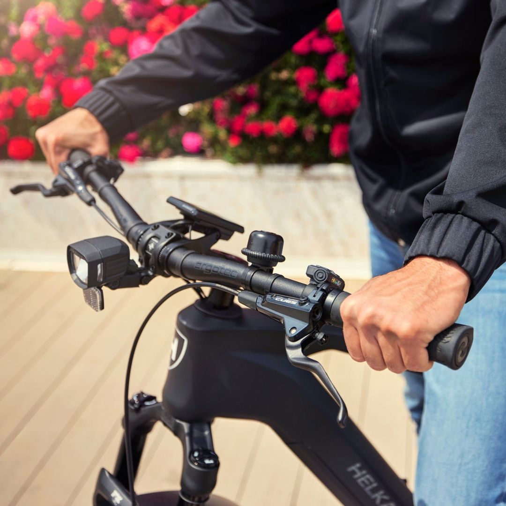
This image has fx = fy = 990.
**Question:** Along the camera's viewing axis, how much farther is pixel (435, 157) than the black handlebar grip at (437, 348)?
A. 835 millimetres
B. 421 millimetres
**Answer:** B. 421 millimetres

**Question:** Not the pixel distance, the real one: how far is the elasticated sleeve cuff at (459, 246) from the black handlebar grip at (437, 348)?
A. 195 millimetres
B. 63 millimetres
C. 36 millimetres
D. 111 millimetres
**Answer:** D. 111 millimetres

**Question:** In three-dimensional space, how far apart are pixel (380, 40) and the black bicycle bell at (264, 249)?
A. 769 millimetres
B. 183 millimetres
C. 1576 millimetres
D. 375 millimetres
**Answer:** D. 375 millimetres

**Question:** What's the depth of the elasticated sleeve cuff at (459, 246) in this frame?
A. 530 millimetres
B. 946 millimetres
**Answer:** B. 946 millimetres

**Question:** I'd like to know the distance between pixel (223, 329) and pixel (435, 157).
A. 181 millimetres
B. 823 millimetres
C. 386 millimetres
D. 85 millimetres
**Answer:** C. 386 millimetres

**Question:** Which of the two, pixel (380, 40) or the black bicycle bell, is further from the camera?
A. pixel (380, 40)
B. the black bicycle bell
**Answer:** A. pixel (380, 40)

